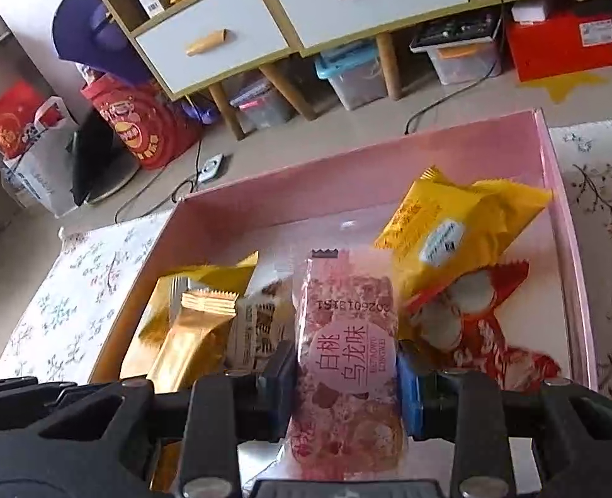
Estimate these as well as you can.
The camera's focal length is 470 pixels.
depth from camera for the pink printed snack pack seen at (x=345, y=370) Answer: 12.4 cm.
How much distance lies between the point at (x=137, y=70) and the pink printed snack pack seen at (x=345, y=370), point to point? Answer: About 124.4 cm.
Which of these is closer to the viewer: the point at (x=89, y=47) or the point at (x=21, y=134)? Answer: Going with the point at (x=89, y=47).
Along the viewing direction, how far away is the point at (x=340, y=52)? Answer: Roughly 98.8 cm.
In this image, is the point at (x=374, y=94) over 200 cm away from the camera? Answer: nope
